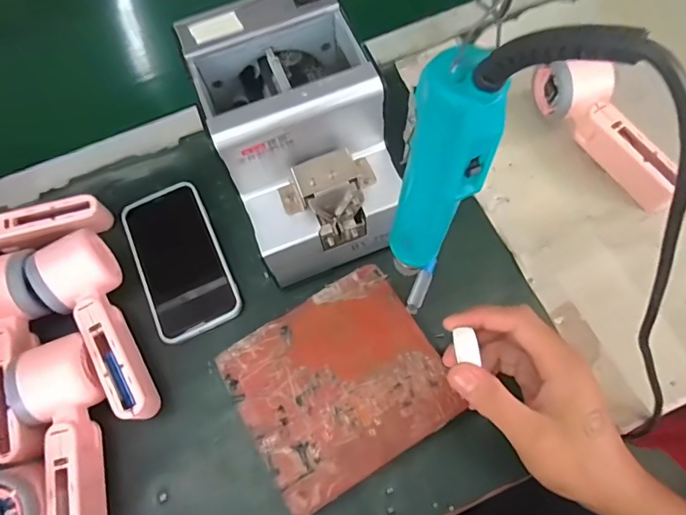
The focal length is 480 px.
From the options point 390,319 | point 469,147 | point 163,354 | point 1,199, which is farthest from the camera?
point 1,199

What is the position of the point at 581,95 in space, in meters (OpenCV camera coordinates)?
(0.219, -0.150, 0.437)

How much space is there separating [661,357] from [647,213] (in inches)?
4.87

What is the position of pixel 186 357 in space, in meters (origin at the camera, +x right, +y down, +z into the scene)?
(-0.134, 0.085, 0.410)

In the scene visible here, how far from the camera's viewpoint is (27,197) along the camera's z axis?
0.475 meters

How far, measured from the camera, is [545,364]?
1.013 feet

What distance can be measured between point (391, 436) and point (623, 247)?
0.863 ft

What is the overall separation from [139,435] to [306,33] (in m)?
0.346

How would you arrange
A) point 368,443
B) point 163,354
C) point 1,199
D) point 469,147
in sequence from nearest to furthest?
point 469,147, point 368,443, point 163,354, point 1,199

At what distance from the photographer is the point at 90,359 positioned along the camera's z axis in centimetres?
37.3

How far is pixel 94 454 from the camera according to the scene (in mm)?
369

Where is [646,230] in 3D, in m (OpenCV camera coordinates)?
(0.263, -0.024, 0.413)

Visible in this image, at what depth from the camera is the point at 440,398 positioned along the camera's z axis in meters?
0.344

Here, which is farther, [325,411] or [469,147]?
[325,411]

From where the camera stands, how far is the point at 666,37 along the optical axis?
534 mm

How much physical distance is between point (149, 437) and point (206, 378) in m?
0.062

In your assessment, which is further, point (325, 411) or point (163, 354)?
point (163, 354)

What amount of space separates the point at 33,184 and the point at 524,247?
0.481 metres

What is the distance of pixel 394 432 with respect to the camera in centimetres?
33.7

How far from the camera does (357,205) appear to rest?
35.7 centimetres

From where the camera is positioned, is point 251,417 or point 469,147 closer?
point 469,147

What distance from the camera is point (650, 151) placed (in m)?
0.399

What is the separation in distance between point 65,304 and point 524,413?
14.06 inches
